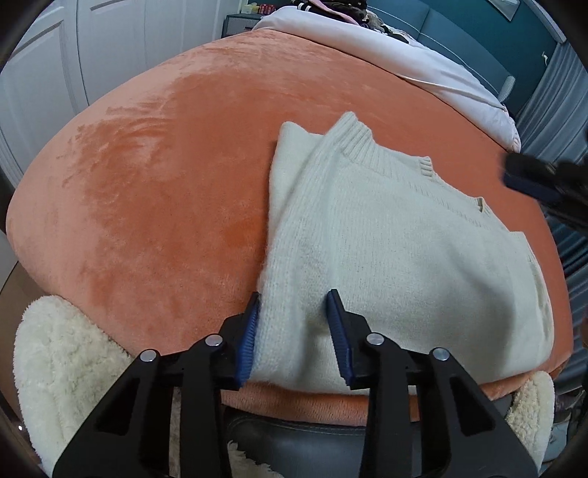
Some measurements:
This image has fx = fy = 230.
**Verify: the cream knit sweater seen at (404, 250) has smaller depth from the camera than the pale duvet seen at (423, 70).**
yes

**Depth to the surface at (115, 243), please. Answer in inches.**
~5.0 inches

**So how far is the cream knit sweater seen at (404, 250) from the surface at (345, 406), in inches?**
~5.0 inches

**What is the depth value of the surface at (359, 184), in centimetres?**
~19.3 centimetres

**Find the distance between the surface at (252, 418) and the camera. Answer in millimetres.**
~104 millimetres

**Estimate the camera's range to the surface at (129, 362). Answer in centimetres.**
~9.4 centimetres

